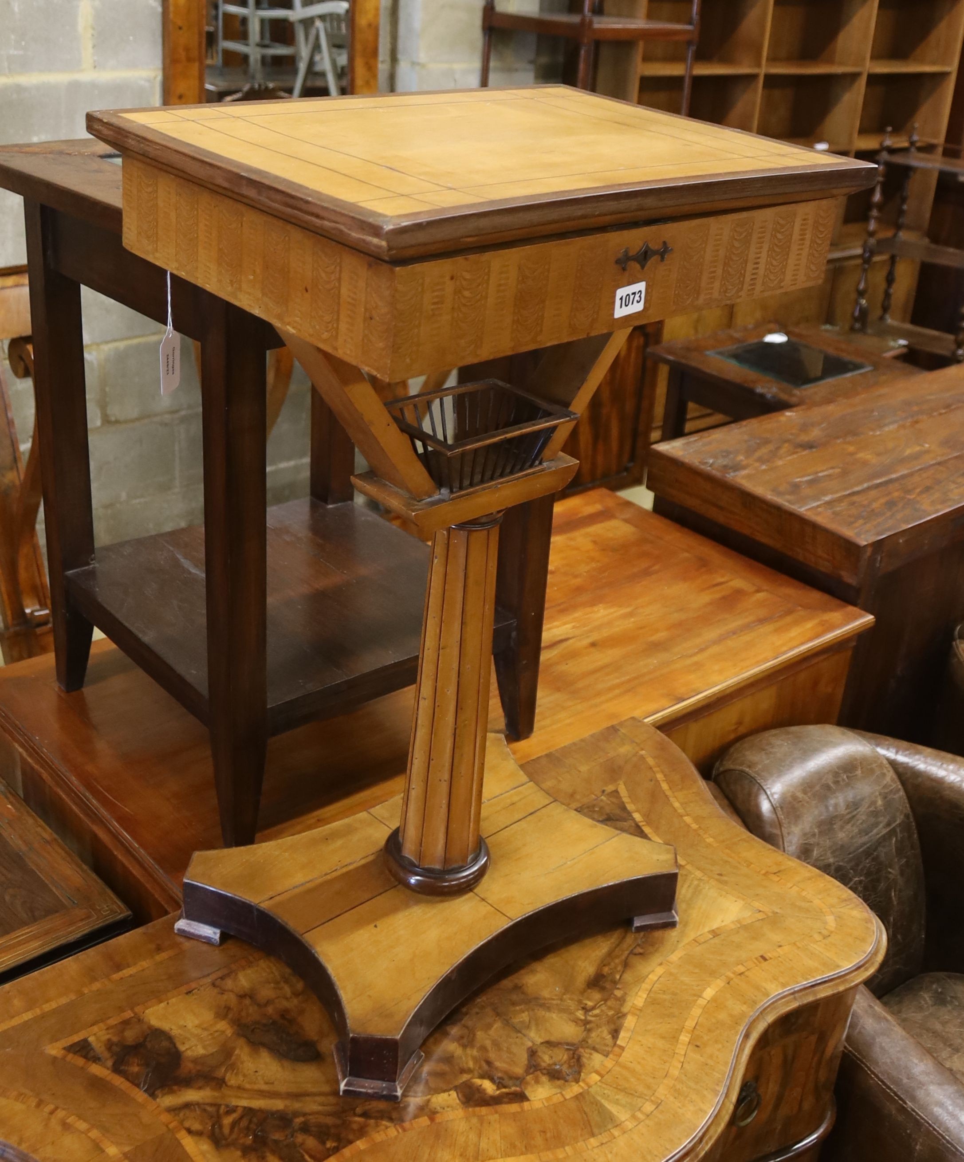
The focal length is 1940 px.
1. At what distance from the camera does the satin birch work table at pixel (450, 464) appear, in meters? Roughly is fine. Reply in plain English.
Seen from the camera, the satin birch work table at pixel (450, 464) lies at a depth of 1.5 m.
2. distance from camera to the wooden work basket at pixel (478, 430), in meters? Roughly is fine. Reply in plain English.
The z-distance from the camera to the wooden work basket at pixel (478, 430) is 1.6 m.
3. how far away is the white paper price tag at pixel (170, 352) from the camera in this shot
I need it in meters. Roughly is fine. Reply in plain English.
The white paper price tag at pixel (170, 352) lies at roughly 1.7 m from the camera.
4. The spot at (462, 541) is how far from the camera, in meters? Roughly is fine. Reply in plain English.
From the lens, the spot at (462, 541) is about 1.5 m away.
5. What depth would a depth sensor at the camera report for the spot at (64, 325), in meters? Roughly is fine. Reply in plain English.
Looking through the camera, the spot at (64, 325) is about 1.9 m away.
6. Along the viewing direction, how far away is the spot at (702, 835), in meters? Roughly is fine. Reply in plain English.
The camera is separated from the spot at (702, 835) by 1.9 m.
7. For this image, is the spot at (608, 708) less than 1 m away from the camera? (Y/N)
N
